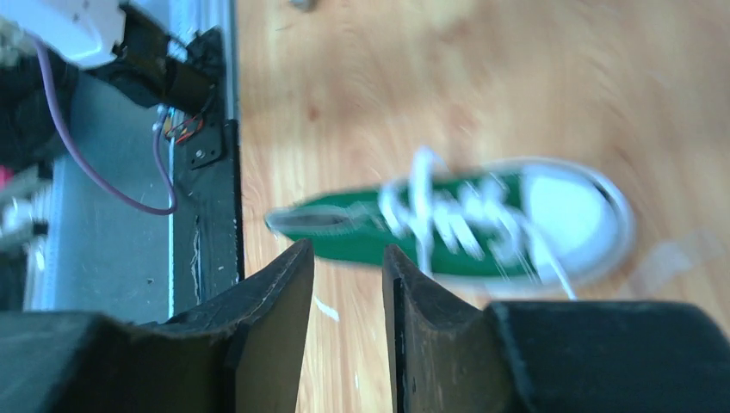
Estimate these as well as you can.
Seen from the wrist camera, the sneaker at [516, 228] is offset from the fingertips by 107 millimeters right.
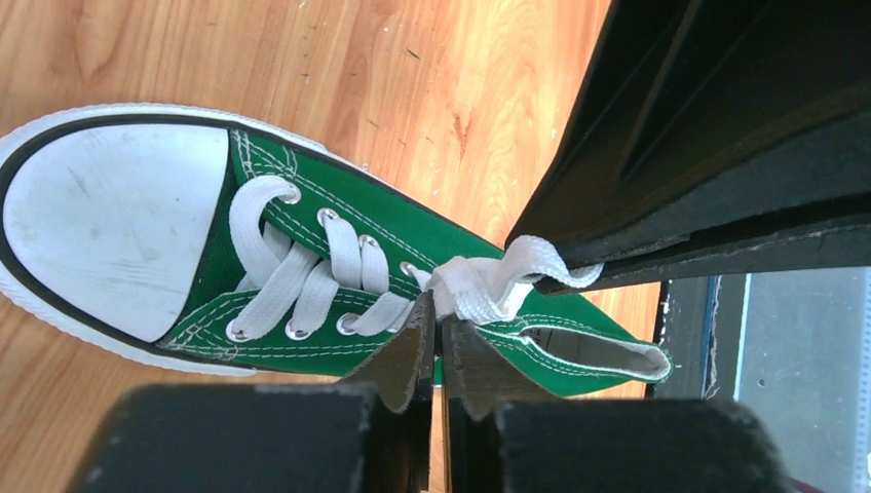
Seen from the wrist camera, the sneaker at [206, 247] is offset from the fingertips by 71 millimeters left.
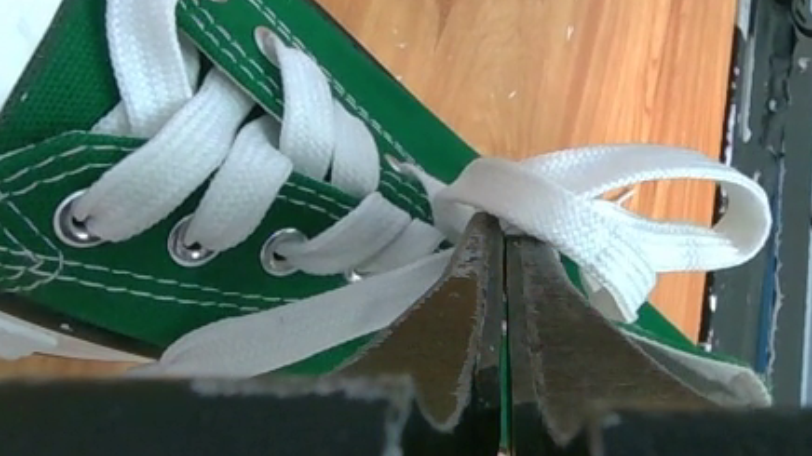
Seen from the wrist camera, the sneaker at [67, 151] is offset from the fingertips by 62 millimeters left.
